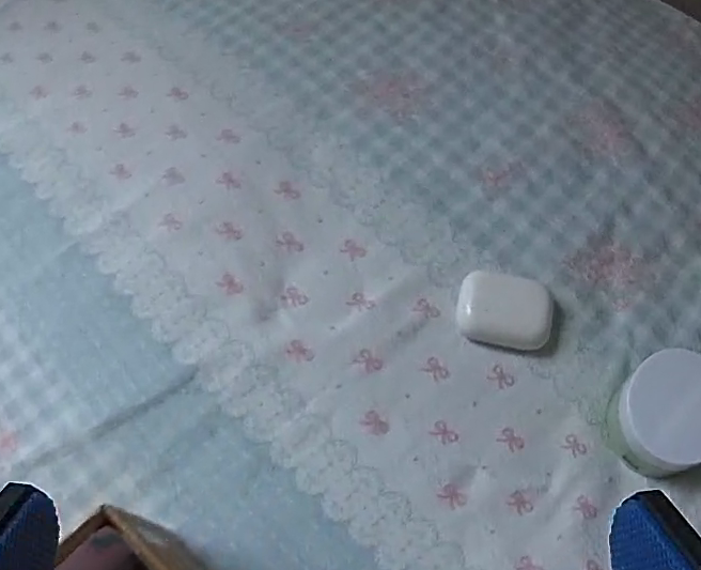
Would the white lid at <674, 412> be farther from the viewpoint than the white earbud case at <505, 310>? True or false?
false
